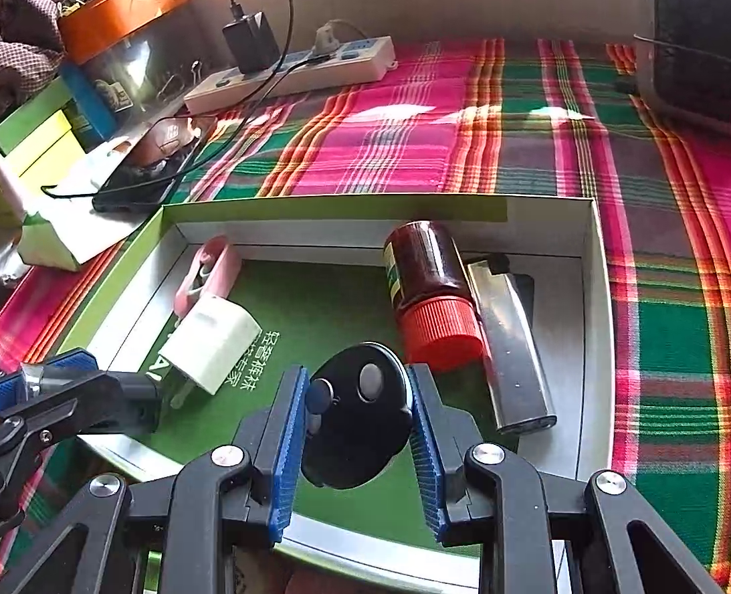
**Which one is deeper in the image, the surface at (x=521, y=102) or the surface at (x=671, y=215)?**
It would be the surface at (x=521, y=102).

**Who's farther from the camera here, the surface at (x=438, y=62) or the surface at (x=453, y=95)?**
The surface at (x=438, y=62), by depth.

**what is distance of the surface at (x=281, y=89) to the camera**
That's 15 in.

